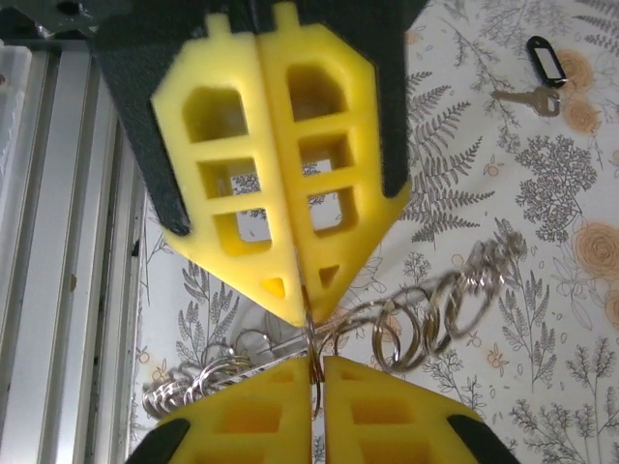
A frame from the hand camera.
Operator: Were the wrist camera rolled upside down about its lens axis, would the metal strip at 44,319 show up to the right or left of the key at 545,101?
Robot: Right.
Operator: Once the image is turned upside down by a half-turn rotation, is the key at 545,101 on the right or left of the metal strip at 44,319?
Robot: Left.
